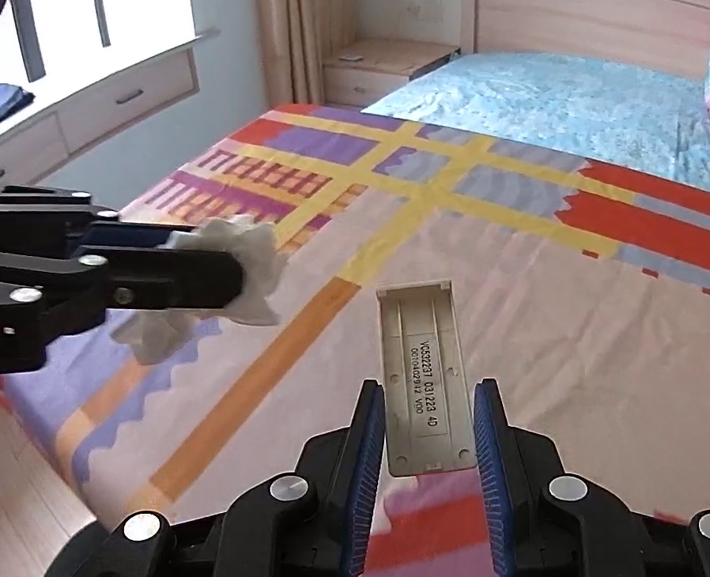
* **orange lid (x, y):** no orange lid in this image
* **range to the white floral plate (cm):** not in frame
* **farther from viewpoint the flat grey plastic cover vs the point at (499, 97):** point at (499, 97)
